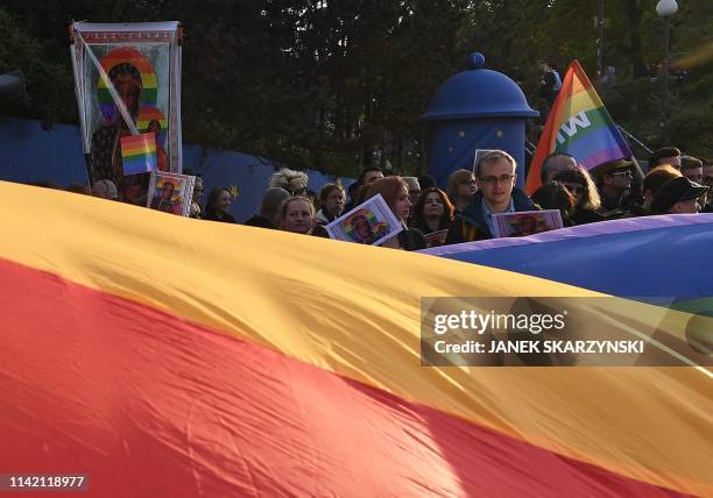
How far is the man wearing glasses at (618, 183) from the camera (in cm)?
713.7
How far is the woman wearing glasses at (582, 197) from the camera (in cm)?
609.8
